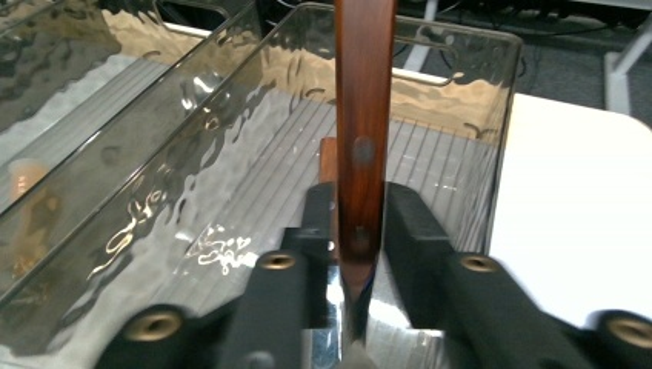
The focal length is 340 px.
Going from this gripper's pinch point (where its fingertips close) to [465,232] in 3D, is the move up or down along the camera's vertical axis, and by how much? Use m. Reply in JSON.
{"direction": "down", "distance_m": 0.022}

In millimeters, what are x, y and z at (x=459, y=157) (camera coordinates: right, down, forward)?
(97, -20, 244)

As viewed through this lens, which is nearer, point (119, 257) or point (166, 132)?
point (119, 257)

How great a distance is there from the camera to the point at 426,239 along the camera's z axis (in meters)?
0.070

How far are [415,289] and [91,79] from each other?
1.159ft

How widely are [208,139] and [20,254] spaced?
0.101m

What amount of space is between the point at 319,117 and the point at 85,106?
0.215 metres

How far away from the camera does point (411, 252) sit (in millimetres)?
71

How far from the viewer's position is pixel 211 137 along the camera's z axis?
195 millimetres

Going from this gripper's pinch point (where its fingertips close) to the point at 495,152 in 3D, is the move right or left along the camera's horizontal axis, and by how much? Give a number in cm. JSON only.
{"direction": "right", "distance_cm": 7.3}

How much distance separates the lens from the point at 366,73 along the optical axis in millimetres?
78

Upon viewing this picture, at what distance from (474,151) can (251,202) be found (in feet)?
0.544

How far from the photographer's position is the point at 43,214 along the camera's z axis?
15.6 centimetres

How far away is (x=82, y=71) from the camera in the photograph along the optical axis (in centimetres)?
29.7

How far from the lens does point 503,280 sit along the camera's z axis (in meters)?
0.062

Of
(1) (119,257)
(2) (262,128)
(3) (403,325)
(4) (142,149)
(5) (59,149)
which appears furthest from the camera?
(5) (59,149)

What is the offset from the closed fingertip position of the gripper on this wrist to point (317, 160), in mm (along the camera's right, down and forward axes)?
(-15, -24, 137)

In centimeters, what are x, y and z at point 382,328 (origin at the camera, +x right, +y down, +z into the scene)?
(3.0, 7.7, 17.8)

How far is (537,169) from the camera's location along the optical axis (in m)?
0.233

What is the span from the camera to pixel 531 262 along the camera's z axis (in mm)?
195

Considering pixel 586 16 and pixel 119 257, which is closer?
pixel 119 257

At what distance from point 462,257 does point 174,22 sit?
13.50 inches

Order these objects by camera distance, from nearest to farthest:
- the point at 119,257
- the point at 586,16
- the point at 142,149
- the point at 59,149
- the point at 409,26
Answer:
the point at 119,257 → the point at 142,149 → the point at 409,26 → the point at 59,149 → the point at 586,16

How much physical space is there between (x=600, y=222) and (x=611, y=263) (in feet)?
0.091

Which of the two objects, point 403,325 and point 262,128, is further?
point 262,128

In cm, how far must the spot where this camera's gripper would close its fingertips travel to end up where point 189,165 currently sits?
11.2

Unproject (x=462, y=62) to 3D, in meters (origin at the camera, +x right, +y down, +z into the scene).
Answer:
(0.092, -0.083, 0.225)
